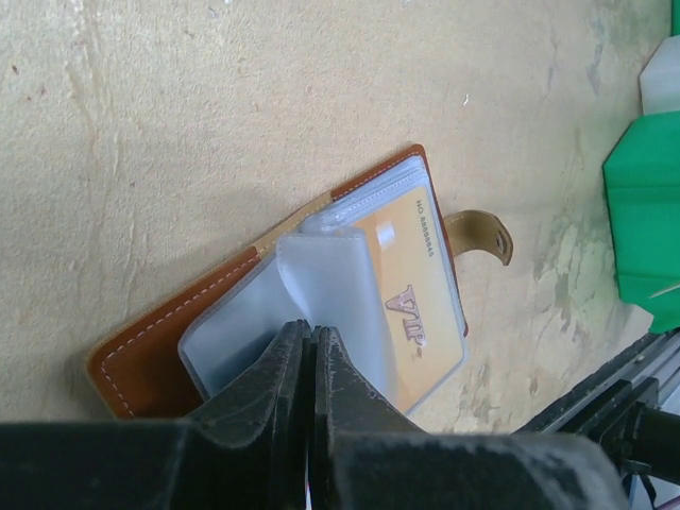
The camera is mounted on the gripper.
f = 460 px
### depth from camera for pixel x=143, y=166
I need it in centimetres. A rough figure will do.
About 13 cm

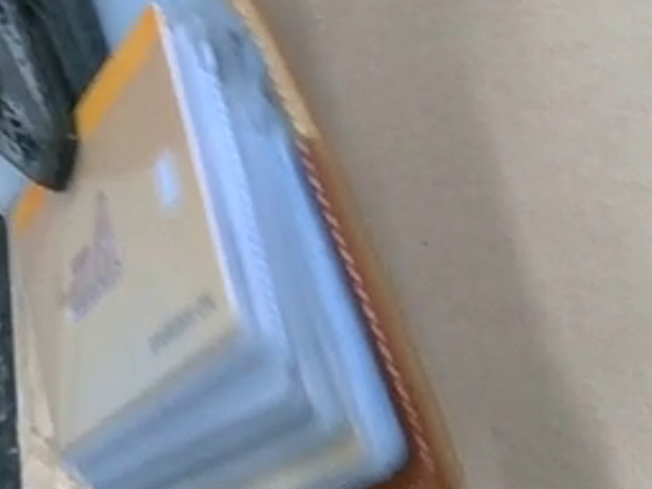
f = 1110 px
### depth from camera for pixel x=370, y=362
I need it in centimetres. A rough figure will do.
About 16 cm

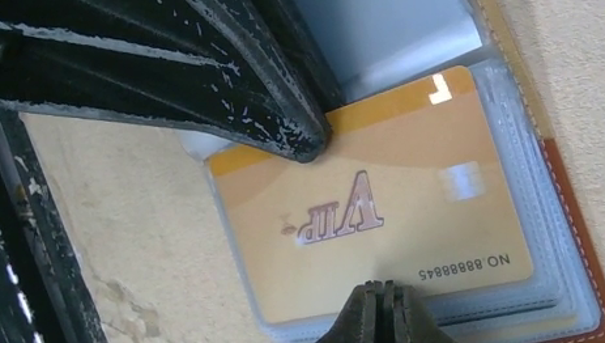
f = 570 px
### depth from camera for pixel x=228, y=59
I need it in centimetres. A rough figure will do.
About 13 cm

